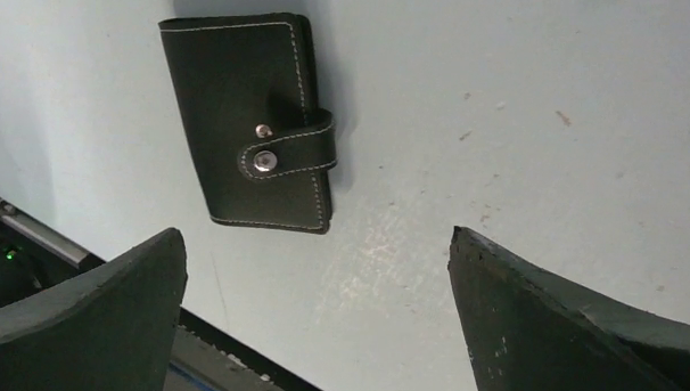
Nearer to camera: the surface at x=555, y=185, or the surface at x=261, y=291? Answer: surface at x=555, y=185
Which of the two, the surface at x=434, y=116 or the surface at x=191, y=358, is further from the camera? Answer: surface at x=191, y=358
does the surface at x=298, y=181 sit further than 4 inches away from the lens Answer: Yes
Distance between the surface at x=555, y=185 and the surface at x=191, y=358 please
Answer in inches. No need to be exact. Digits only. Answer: 12
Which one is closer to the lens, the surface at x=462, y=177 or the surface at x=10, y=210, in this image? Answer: surface at x=462, y=177
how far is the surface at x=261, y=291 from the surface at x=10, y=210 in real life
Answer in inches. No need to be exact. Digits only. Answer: 9
